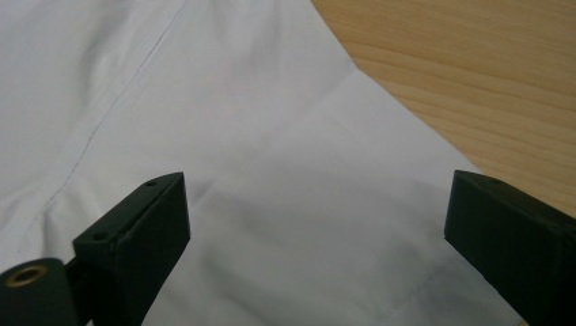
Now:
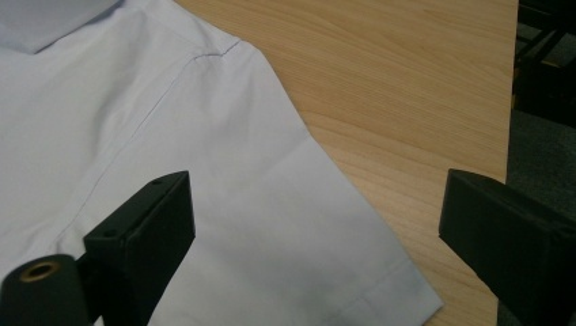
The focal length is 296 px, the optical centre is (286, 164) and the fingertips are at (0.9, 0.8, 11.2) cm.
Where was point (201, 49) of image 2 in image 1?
out of view
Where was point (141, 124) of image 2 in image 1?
[143, 63]
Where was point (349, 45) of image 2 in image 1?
out of view
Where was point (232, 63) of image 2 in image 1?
out of view
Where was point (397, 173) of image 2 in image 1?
[471, 106]
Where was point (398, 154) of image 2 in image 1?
[469, 84]
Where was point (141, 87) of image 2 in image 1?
[139, 21]
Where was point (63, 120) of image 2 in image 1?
[41, 65]
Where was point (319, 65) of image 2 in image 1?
out of view
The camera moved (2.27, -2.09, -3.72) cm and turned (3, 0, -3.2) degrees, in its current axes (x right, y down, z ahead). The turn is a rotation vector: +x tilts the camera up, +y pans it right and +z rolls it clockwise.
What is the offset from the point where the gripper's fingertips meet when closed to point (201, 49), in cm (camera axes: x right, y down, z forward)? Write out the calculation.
Match in image 1: out of view, so can't triangulate
Depth by eye ≈ 21.8 cm
Right of the camera = (x − centre x) × depth / focal length = (201 − 286) × 21.8 / 296 = -6.3 cm
Down from the camera = (y − centre y) × depth / focal length = (49 − 164) × 21.8 / 296 = -8.5 cm
Offset = (right, down, depth) − fingertips = (-6.3, -8.5, 21.8) − (0.9, 0.8, 11.2) = (-7.2, -9.3, 10.6) cm
If I closed now, would that point be between the fingertips? no
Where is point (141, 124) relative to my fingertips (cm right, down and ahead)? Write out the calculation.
Match in image 1: (143, 63)
Lens distortion: small
Without the rotation = (143, 63) rotated by (-3, 0, 3.2) degrees = (151, 72)
Disparity in y = 72 − 124 = -52 px
Pixels from centre = 72 − 164 = -92 px
Depth = (focal length × move down − pixels from centre × move ahead) / disparity = (296 × (-2.09) − (-92) × (-3.72)) / (-52) = (-618.64 − 342.24) / (-52) = -960.88 / (-52) = 18.5 cm
Right of the camera = (x − centre x) × depth / focal length = (141 − 286) × 18.5 / 296 = -9.1 cm
Down from the camera = (y − centre y) × depth / focal length = (124 − 164) × 18.5 / 296 = -2.5 cm
Offset = (right, down, depth) − fingertips = (-9.1, -2.5, 18.5) − (0.9, 0.8, 11.2) = (-10.0, -3.3, 7.3) cm
If I closed now, would that point be between the fingertips? no
